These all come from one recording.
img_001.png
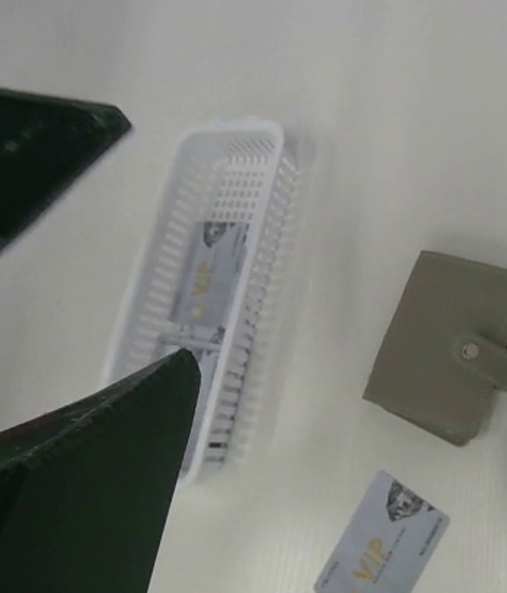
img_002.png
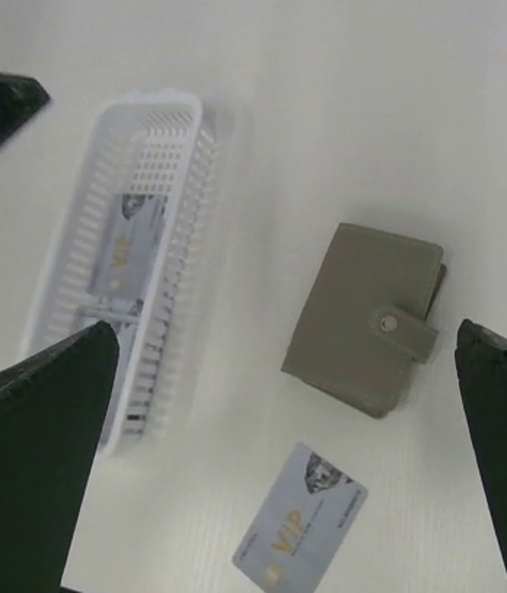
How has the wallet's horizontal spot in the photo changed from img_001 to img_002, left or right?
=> left
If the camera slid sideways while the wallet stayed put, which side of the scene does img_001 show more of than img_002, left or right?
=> left
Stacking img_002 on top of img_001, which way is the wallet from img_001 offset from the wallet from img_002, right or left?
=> right
